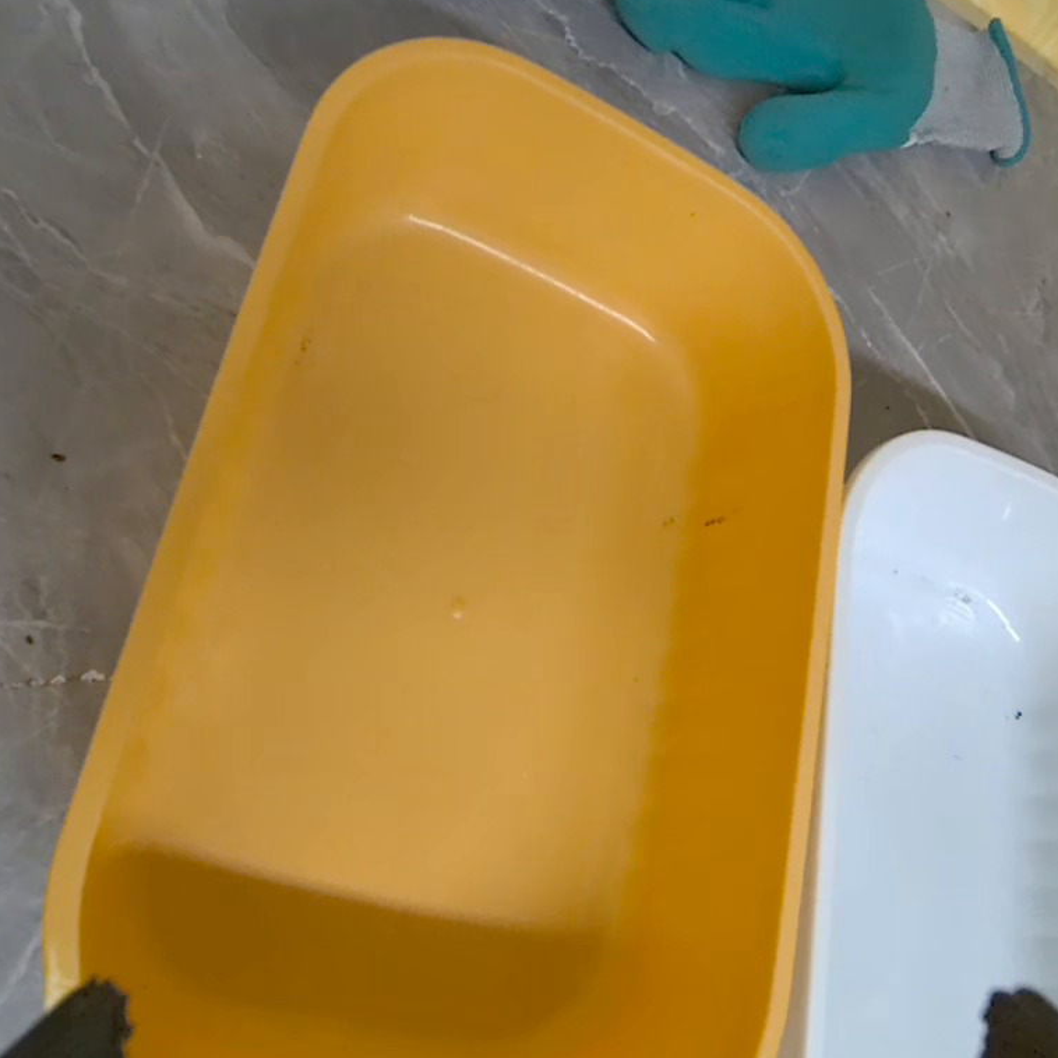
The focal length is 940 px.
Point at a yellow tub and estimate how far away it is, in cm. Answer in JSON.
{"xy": [425, 877], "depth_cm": 25.1}
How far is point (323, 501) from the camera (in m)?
0.260
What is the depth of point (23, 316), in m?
0.241
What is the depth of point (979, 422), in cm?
39.3
